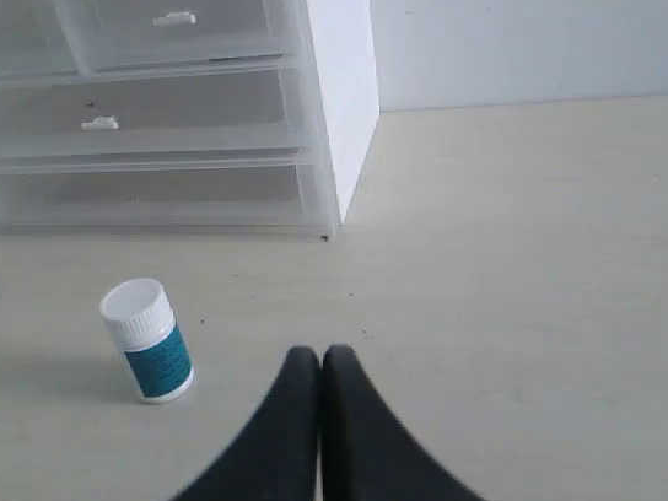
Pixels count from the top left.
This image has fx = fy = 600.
For the log: distance between the surface at (609,33) and the surface at (189,220)? Use a full sentence.
The 3D distance between the surface at (609,33) and the surface at (189,220) comes to 17.3 inches.
Find the bottle and give the pixel. (Use "n/a" if it's out of view.)
(146,341)
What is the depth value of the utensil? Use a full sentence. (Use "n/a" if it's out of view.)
n/a
